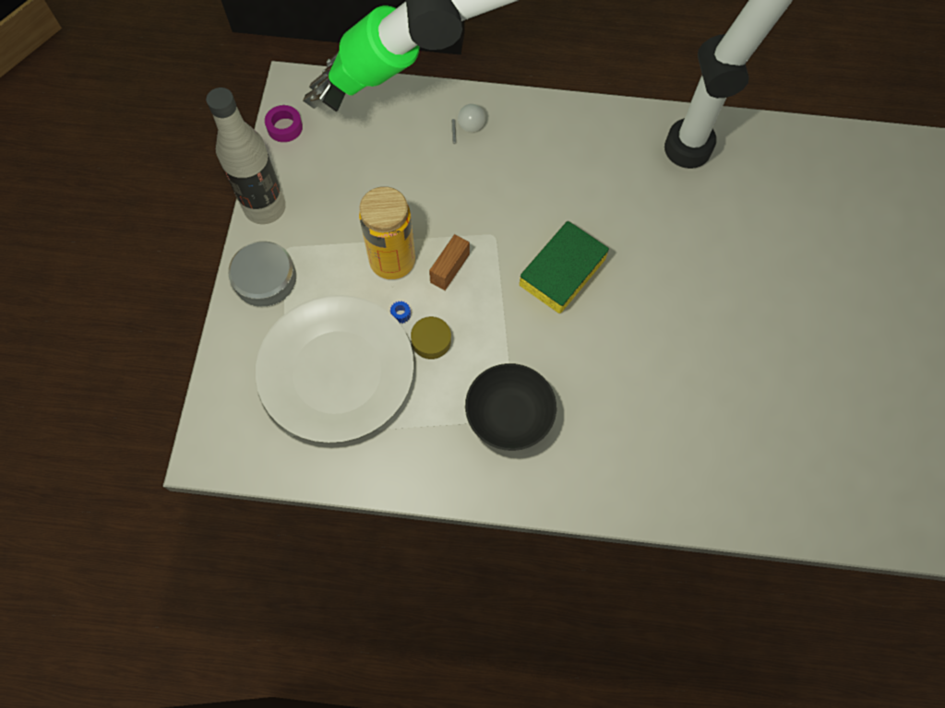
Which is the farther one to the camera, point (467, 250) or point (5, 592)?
point (5, 592)

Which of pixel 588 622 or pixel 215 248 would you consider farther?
pixel 215 248

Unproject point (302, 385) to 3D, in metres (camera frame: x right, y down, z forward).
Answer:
(-0.219, 0.041, 1.055)

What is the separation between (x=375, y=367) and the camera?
1065 millimetres

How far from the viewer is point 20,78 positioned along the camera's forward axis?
2.366 m

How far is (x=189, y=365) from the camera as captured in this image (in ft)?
6.724

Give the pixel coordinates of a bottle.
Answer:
[245,161]

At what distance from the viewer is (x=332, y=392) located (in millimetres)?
1052

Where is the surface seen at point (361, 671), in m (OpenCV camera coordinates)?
(-0.243, 0.694, 1.793)

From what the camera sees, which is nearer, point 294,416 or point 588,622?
point 294,416

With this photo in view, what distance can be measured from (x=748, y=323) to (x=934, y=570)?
371 millimetres

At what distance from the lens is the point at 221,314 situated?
1095mm

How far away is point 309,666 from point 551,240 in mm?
1179

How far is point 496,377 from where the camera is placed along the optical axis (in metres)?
1.047

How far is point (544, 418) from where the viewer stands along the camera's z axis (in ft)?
3.381

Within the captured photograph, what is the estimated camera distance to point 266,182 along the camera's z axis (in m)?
1.070

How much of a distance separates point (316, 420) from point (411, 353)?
145mm

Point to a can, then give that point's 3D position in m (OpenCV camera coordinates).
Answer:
(262, 274), at (-0.276, -0.105, 1.078)

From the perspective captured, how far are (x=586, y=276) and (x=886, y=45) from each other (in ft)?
6.312
